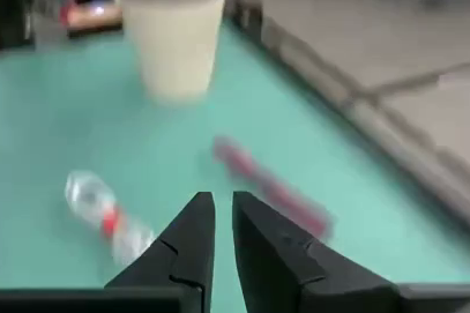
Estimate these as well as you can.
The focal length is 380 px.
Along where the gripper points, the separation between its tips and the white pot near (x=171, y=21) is 34 cm.
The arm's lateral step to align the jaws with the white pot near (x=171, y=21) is 4 cm to the left.
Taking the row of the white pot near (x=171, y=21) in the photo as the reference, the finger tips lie below it.
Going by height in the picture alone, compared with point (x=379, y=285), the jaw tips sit higher.
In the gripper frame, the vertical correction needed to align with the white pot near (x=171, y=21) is 4 cm up.
